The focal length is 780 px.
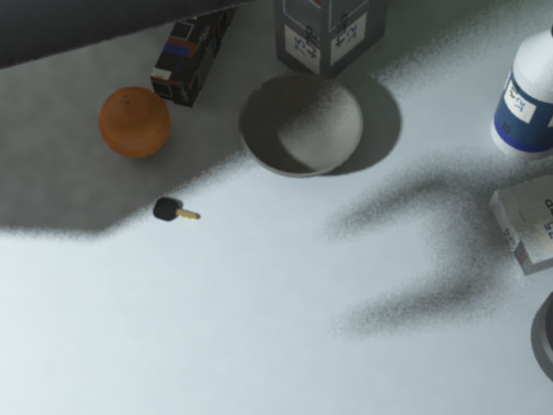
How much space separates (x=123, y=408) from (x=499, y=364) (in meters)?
0.324

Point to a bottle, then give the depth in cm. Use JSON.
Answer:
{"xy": [546, 87], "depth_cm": 66.0}

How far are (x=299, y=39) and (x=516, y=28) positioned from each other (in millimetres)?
246

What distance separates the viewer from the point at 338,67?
803 millimetres

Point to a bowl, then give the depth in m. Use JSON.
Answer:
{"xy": [300, 124], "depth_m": 0.782}

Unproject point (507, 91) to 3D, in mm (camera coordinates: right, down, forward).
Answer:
(210, -105, 711)

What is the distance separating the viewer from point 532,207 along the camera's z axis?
704 mm

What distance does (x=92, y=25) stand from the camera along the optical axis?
237 mm

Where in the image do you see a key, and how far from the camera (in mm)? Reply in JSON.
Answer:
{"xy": [169, 210], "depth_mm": 743}

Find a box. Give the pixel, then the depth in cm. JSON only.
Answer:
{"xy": [550, 217], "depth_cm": 69.9}

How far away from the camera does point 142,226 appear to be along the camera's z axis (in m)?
0.740

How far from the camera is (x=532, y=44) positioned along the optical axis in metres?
0.666

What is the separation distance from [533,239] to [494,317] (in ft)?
0.254

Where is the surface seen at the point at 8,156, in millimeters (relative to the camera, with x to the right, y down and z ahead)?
(-272, -52, 783)

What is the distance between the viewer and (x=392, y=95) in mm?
800

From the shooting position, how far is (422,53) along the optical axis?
0.822 m

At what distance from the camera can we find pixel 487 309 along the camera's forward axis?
690mm
